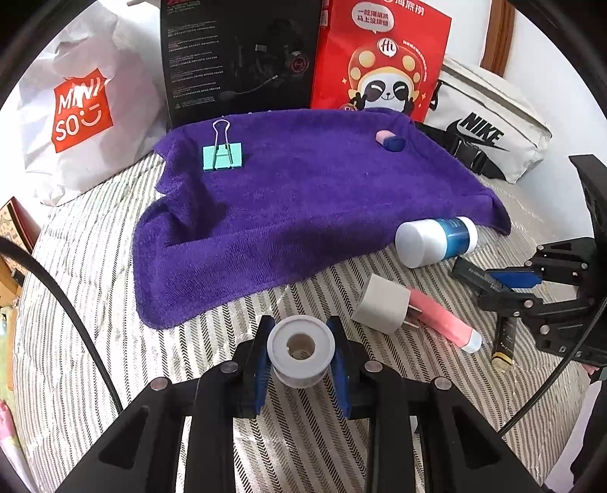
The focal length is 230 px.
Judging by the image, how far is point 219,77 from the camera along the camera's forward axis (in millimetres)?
220

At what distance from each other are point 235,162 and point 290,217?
3.75 inches

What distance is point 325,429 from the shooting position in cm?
10.5

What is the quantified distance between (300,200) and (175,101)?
0.233 meters

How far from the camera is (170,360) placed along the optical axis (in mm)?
120

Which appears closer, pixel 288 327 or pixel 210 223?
pixel 288 327

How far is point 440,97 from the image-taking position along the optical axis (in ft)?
0.969

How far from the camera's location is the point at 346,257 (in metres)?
0.168

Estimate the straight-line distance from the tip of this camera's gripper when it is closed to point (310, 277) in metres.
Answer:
0.040

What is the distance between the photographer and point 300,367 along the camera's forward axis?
0.286ft

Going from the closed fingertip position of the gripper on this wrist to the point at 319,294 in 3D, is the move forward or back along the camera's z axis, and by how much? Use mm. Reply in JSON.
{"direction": "forward", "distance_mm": 25}

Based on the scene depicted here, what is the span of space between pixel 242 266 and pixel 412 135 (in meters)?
0.318

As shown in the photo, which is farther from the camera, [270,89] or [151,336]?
[270,89]

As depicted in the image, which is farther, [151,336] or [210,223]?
[210,223]

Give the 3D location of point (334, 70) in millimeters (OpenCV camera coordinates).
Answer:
(51, -271, 242)

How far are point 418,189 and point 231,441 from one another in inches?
10.82

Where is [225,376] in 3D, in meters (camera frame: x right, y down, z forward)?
(-0.026, 0.040, 0.072)

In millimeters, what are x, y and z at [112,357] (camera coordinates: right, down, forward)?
(-129, 65, 113)

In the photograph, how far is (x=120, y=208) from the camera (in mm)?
192

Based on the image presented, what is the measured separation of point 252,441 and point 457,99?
548mm

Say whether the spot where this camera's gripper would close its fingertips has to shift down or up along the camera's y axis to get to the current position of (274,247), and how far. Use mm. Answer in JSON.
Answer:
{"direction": "up", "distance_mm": 44}

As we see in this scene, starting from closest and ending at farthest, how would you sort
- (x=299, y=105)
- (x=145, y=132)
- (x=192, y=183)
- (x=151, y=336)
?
1. (x=151, y=336)
2. (x=192, y=183)
3. (x=145, y=132)
4. (x=299, y=105)

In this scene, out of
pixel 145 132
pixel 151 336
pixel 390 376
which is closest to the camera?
pixel 390 376

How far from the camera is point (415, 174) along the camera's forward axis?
250mm

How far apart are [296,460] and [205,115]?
1.242ft

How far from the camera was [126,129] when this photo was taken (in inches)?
7.34

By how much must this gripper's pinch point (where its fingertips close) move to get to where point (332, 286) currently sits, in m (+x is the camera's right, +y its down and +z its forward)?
(0.024, -0.018, 0.028)
